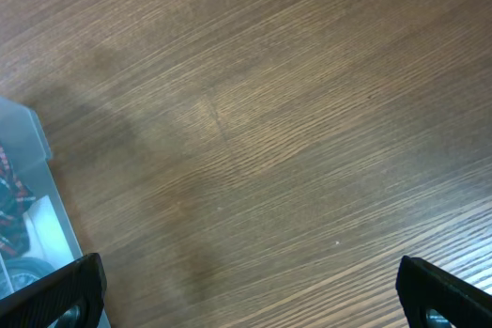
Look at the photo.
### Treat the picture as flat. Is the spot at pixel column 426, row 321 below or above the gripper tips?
Below.

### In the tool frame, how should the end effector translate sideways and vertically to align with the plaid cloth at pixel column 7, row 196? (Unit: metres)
Left: 0.230 m; down: 0.076 m.

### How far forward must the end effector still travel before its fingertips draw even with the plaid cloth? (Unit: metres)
0.162 m.

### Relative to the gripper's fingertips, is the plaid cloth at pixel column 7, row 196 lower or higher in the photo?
Higher.

